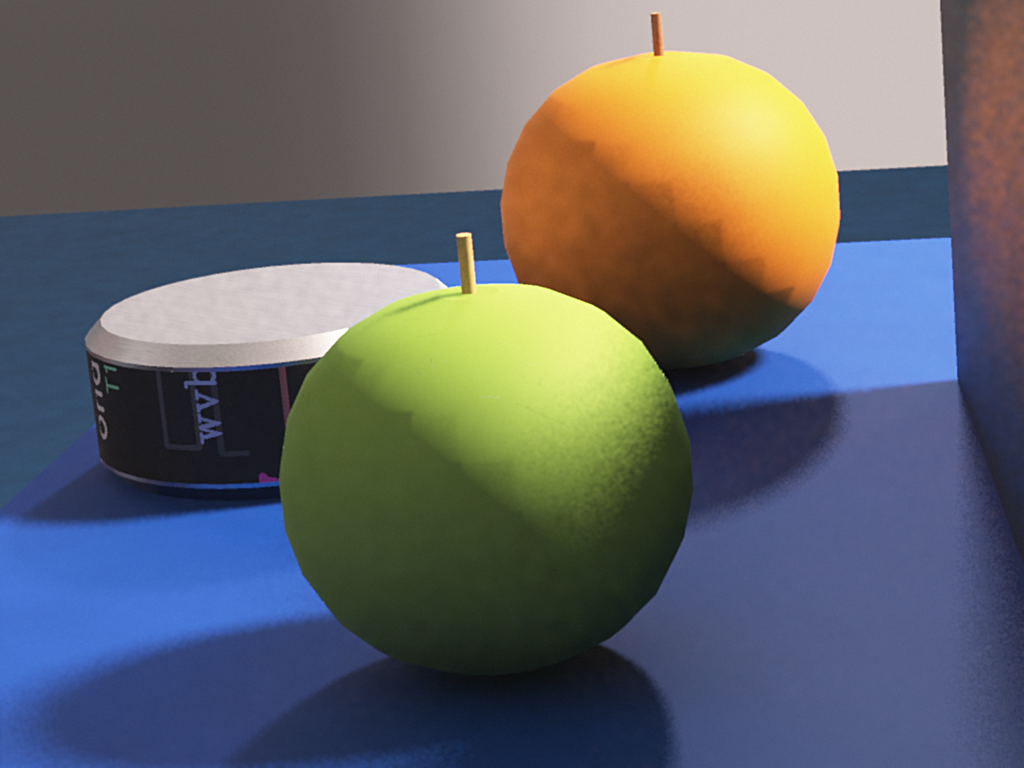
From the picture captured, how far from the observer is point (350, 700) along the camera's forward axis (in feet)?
1.544

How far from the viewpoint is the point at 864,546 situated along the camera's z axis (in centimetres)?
52.6

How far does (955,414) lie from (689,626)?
14.0 cm

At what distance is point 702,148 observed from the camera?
62.8 centimetres

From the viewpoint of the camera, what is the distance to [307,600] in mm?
524

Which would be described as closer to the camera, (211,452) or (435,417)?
(435,417)

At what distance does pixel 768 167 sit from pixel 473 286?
18.1 centimetres

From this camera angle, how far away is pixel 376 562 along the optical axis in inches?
17.67

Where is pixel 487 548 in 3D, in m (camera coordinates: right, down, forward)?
(-0.004, 0.027, 0.443)

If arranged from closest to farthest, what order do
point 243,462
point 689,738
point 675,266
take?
point 689,738 → point 243,462 → point 675,266

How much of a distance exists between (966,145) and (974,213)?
1.7cm

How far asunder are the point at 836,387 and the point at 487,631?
208mm

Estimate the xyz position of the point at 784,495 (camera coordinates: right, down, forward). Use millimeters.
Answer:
(56, 23, 562)

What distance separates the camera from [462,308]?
0.461 metres

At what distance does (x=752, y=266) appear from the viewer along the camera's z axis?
633mm

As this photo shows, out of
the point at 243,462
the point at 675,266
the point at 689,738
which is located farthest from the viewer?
the point at 675,266

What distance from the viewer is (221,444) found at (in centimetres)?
58.5

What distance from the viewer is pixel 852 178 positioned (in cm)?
485.8

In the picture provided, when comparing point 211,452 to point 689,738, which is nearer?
point 689,738

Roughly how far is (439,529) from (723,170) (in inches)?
8.17

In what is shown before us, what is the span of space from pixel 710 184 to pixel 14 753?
0.777 ft

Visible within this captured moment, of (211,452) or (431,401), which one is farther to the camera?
(211,452)

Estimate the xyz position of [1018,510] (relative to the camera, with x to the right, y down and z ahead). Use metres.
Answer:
(0.094, 0.024, 0.510)
